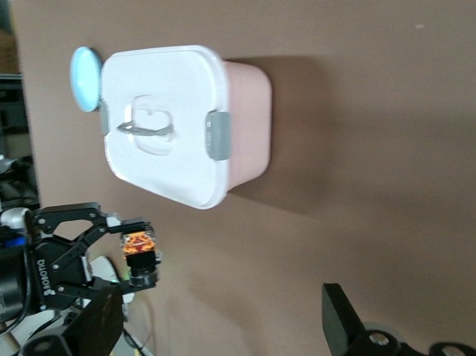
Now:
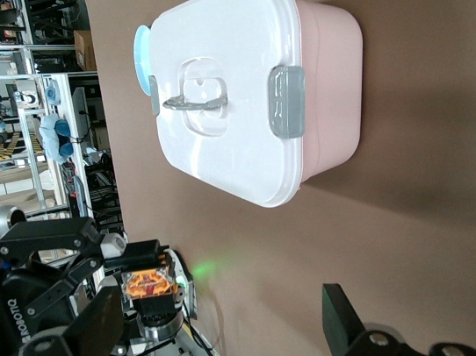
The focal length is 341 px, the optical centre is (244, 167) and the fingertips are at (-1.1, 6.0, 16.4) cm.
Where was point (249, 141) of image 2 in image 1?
[190, 160]
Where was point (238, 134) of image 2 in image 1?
[181, 155]
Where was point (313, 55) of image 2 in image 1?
[237, 103]
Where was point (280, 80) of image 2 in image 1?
[214, 120]
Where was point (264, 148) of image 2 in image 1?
[201, 166]
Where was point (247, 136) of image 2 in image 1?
[188, 157]
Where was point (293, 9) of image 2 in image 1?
[224, 73]
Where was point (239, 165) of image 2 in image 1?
[181, 177]
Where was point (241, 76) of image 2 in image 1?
[185, 113]
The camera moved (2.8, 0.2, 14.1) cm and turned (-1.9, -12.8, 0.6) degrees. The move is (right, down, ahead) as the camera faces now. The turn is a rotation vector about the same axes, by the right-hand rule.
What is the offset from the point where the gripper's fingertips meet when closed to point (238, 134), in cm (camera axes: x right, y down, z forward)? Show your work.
Match in image 1: (181, 155)
Lens distortion: small
Corrected for the turn = (181, 155) rotated by (1.9, 12.8, -0.6) degrees = (258, 144)
Parallax in x = 258 − 238 = 20 px
Pixels from centre = 258 − 244 = 14 px
Depth = (focal length × move right − pixels from centre × move ahead) / parallax = (341 × 2.8 − 14 × 14.1) / 20 = (954.8 − 197.4) / 20 = 757.4 / 20 = 37.9 cm
Right of the camera = (x − centre x) × depth / focal length = (238 − 244) × 37.9 / 341 = -0.7 cm
Down from the camera = (y − centre y) × depth / focal length = (134 − 167) × 37.9 / 341 = -3.7 cm
Offset = (right, down, depth) − fingertips = (-0.7, -3.7, 37.9) − (-1.1, 6.0, 16.4) = (0.4, -9.7, 21.5) cm
If I closed now, would that point be between the fingertips? no
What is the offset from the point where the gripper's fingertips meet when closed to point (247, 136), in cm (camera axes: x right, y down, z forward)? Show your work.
Match in image 1: (188, 157)
Lens distortion: small
Corrected for the turn = (188, 157) rotated by (1.9, 12.8, -0.6) degrees = (265, 146)
Parallax in x = 265 − 247 = 18 px
Pixels from centre = 265 − 244 = 21 px
Depth = (focal length × move right − pixels from centre × move ahead) / parallax = (341 × 2.8 − 21 × 14.1) / 18 = (954.8 − 296.1) / 18 = 658.7 / 18 = 36.6 cm
Right of the camera = (x − centre x) × depth / focal length = (247 − 244) × 36.6 / 341 = 0.3 cm
Down from the camera = (y − centre y) × depth / focal length = (136 − 167) × 36.6 / 341 = -3.3 cm
Offset = (right, down, depth) − fingertips = (0.3, -3.3, 36.6) − (-1.1, 6.0, 16.4) = (1.4, -9.3, 20.2) cm
If I closed now, would that point be between the fingertips? no
